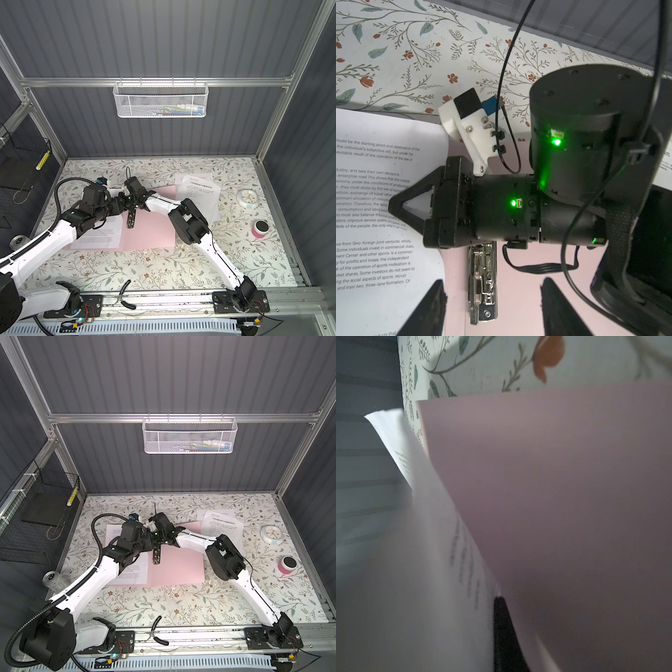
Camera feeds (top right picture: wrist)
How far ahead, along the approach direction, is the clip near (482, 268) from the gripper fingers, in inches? 3.8
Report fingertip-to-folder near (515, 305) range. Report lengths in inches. 6.4
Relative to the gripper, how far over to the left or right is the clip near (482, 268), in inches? left by 0.4
